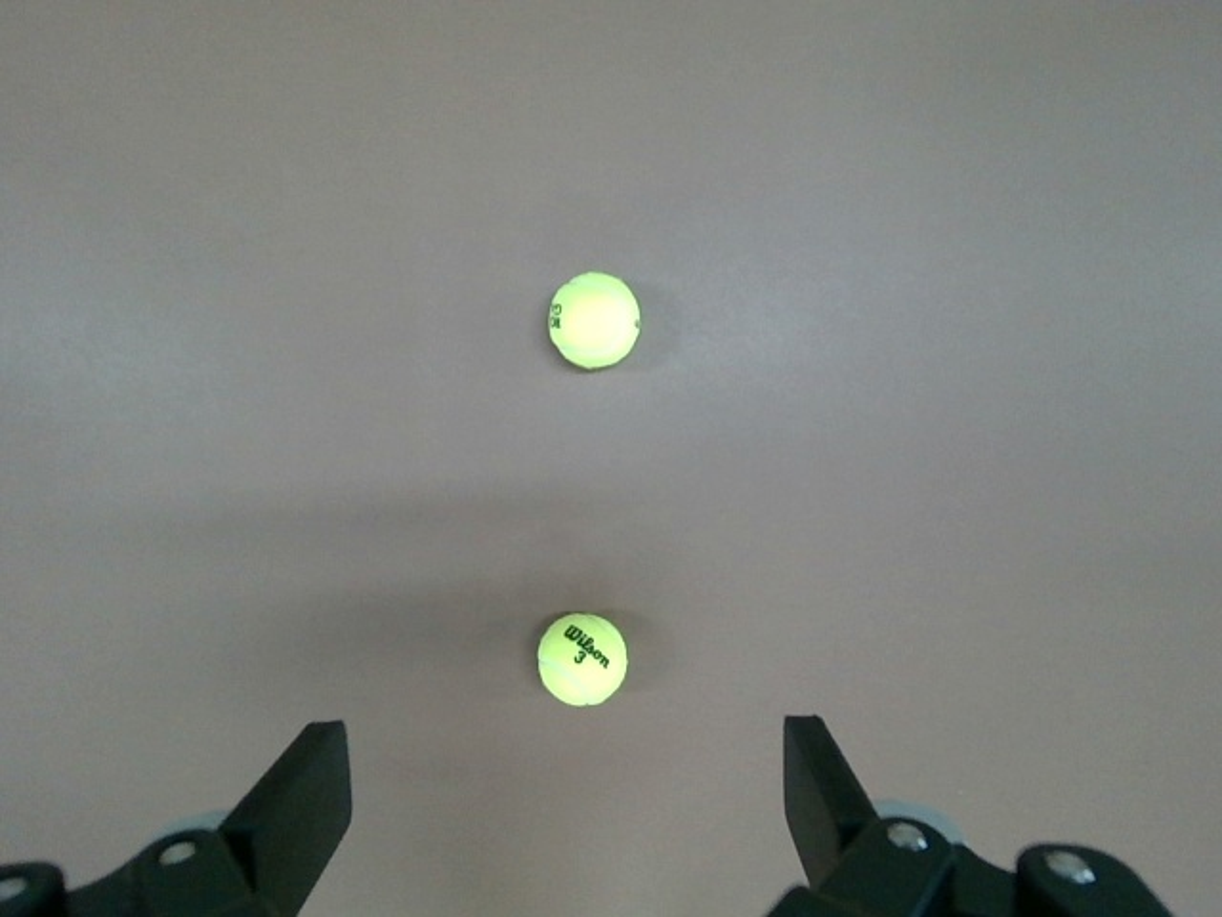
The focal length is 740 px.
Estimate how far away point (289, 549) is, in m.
0.587
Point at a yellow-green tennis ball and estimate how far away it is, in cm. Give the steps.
Location: (596, 314)
Endpoints: (593, 274), (593, 367)
Size in pixels = 367 − 274 = 93 px
True size ≈ 6.6 cm
Depth = focal length × true size / size in pixels = 740 × 6.6 / 93 = 52.5 cm
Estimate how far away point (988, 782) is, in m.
0.608
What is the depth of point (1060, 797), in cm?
61.0
